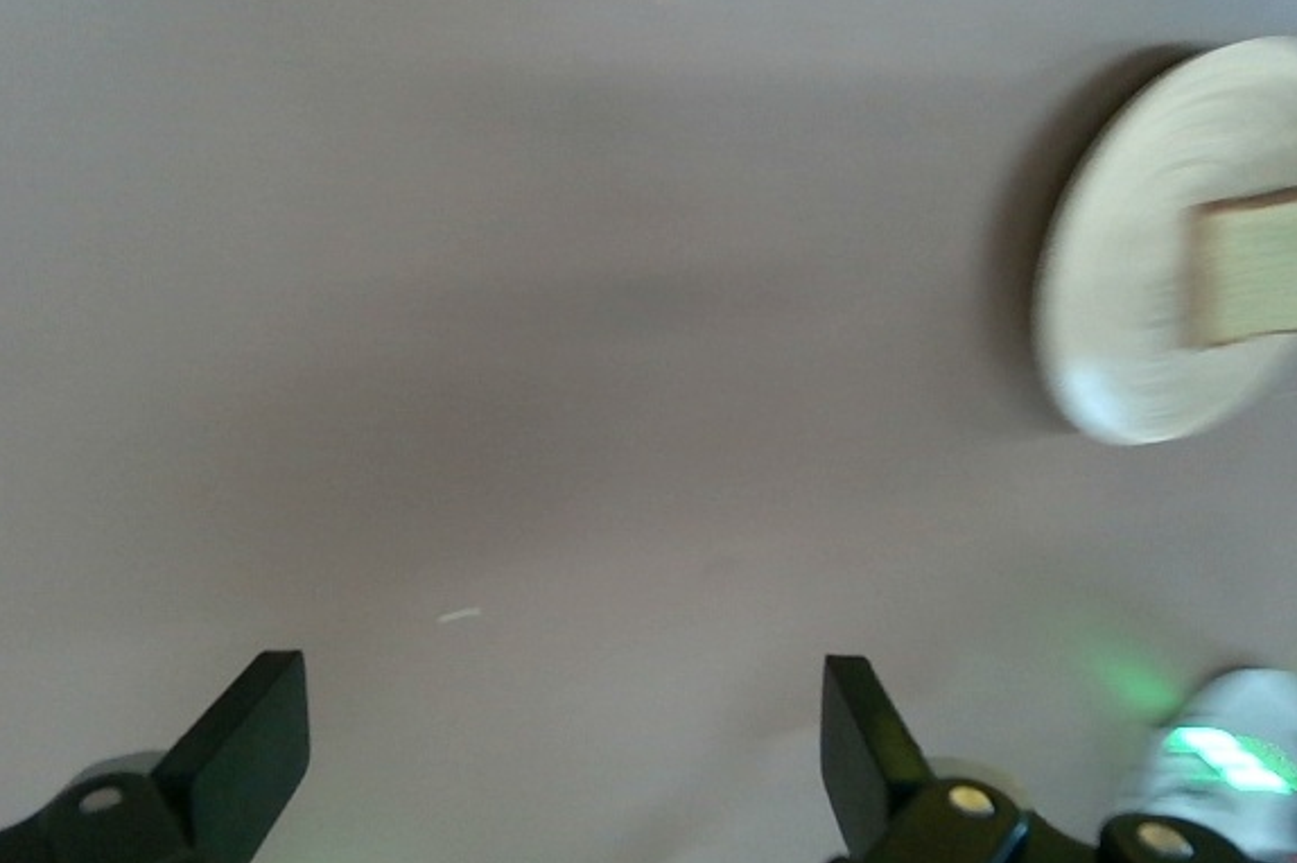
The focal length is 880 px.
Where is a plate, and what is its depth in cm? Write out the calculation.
Pixel: (1237, 123)
Edge pixels: (1155, 440), (1210, 53)
Size in pixels = sqrt((1210 - 1155)^2 + (440 - 53)^2) = 391 px
Real size: about 29.7 cm
Distance from the camera = focal length * real size / size in pixels = 880 * 29.7 / 391 = 66.8 cm
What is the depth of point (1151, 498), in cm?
78.2
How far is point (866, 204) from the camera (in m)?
0.560
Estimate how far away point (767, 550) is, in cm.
62.8
